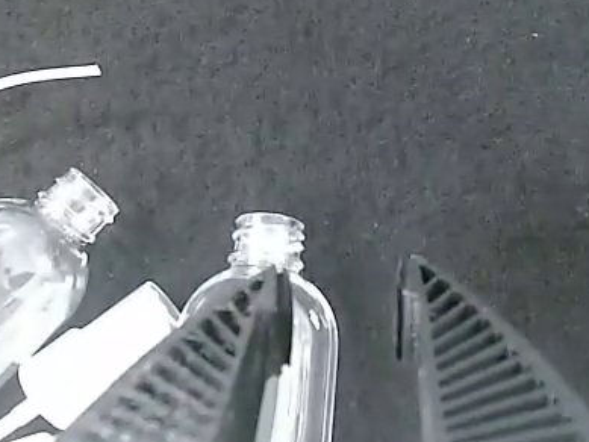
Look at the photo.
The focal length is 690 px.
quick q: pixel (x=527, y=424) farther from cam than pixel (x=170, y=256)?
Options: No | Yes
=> No
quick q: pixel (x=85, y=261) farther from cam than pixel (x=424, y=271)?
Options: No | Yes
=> Yes
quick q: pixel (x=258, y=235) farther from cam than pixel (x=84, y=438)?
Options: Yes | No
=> Yes
